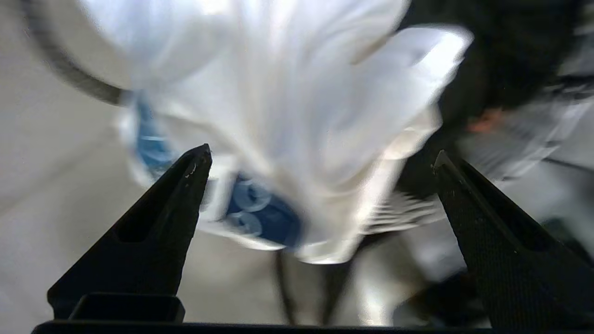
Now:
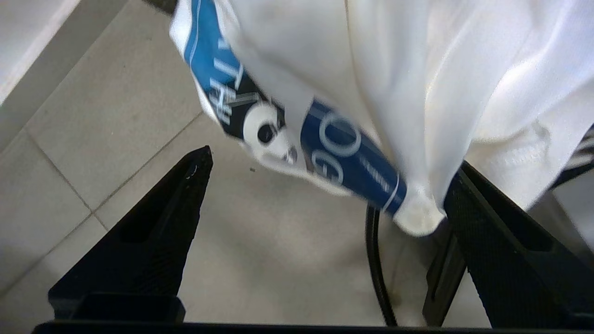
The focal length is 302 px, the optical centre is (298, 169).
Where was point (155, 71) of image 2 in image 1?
[52, 89]
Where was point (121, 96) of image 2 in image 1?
[3, 112]
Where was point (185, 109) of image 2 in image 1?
[89, 132]
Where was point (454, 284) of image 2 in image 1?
[339, 299]
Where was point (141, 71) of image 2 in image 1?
[33, 87]
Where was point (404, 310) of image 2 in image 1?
[303, 316]
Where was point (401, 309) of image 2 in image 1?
[301, 315]
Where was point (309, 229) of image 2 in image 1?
[220, 250]
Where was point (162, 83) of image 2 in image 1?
[60, 103]
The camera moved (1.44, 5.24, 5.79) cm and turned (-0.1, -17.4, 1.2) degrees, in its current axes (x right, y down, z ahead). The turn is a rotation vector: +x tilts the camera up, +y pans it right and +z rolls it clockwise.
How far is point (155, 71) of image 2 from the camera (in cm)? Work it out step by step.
Match in image 1: (52, 89)
Lens distortion: small
Corrected for the turn = (52, 89) rotated by (0.1, 17.4, -1.2) degrees = (176, 105)
Disparity in y = 105 - 71 = 34 px
Pixels from centre = 105 - 169 = -64 px
Depth = (focal length × move down - pixels from centre × move ahead) / disparity = (302 × 5.24 - (-64) × 5.79) / 34 = (1582.48 - (-370.56)) / 34 = 1953.04 / 34 = 57.4 cm
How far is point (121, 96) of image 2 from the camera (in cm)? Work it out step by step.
Match in image 1: (3, 112)
Lens distortion: small
Corrected for the turn = (3, 112) rotated by (0.1, 17.4, -1.2) degrees = (144, 127)
Disparity in y = 127 - 96 = 31 px
Pixels from centre = 127 - 169 = -42 px
Depth = (focal length × move down - pixels from centre × move ahead) / disparity = (302 × 5.24 - (-42) × 5.79) / 31 = (1582.48 - (-243.18)) / 31 = 1825.66 / 31 = 58.9 cm
